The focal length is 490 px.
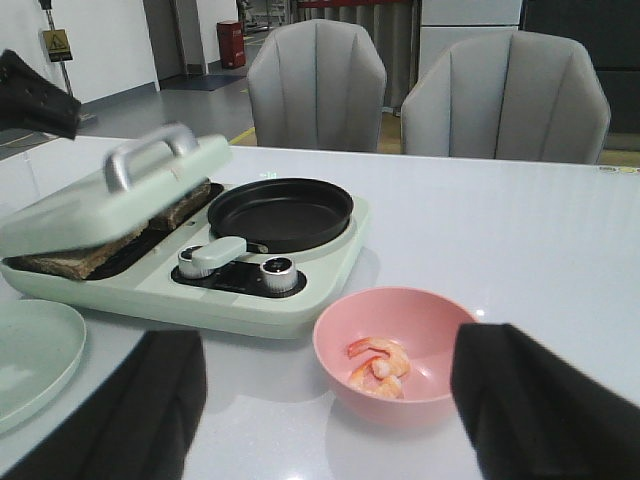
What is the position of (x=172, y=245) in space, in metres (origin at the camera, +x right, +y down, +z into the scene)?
(-0.153, 0.018, 0.522)

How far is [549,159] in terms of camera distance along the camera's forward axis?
1.225 meters

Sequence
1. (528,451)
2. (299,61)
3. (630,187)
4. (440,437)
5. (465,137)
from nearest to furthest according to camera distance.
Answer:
(528,451) < (440,437) < (630,187) < (465,137) < (299,61)

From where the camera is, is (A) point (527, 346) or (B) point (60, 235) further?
(B) point (60, 235)

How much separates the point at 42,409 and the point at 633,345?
1.668ft

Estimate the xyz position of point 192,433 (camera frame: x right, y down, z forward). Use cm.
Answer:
(-2.4, 3.9, 9.4)

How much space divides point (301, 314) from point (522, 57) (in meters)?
1.105

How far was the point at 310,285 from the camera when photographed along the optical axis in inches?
17.51

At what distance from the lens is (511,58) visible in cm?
126.5

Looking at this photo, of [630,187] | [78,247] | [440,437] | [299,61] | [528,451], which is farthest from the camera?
[299,61]

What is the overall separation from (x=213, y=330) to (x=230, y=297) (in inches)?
2.77

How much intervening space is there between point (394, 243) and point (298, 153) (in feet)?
1.293

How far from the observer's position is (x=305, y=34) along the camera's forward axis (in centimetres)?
179.0

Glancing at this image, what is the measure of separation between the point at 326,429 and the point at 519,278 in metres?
0.293

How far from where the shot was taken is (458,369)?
0.332 ft

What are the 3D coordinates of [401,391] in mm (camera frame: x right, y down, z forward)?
(66, 128, 388)

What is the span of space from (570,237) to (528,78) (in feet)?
2.474

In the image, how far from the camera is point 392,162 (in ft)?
2.926

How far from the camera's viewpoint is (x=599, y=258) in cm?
57.6

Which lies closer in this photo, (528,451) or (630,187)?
(528,451)

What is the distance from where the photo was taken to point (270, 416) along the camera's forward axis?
0.391m

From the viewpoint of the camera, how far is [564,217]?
2.206ft

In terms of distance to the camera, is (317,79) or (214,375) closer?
(214,375)
